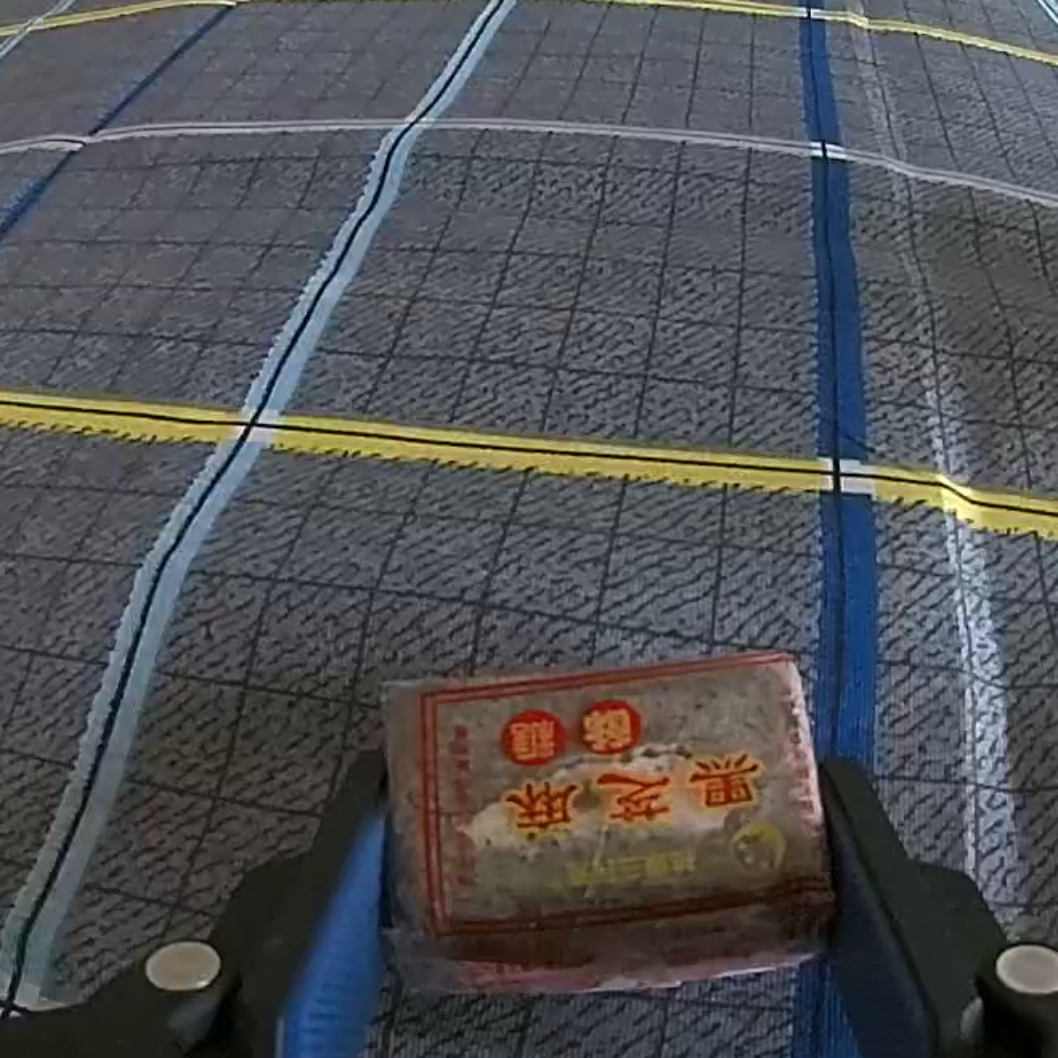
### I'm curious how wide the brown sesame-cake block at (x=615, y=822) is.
47 mm

